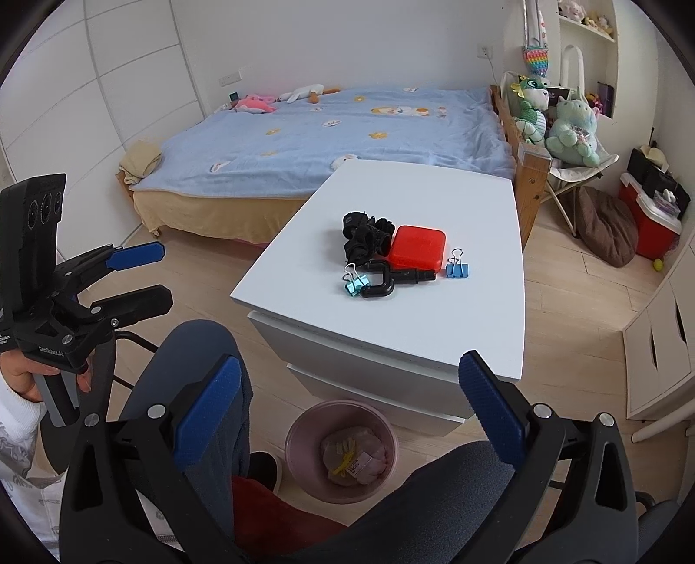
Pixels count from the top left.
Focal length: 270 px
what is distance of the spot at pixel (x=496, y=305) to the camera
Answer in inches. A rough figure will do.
10 inches.
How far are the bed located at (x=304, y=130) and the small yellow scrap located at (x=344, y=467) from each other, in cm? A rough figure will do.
118 centimetres.
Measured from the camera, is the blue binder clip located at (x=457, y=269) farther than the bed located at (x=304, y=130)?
No.
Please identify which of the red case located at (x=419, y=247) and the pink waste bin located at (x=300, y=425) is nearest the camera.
The red case.
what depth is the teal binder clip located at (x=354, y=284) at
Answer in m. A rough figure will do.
0.29 metres.
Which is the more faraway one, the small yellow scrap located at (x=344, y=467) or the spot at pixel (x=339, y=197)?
The small yellow scrap located at (x=344, y=467).
